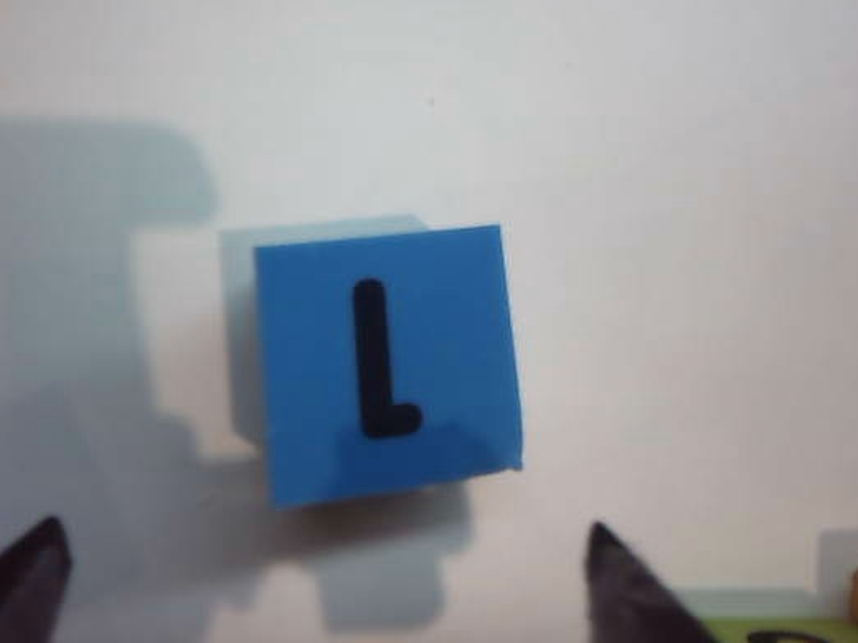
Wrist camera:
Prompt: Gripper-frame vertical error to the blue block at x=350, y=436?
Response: Down 23 mm.

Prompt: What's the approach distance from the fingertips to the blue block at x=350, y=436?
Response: 45 mm.

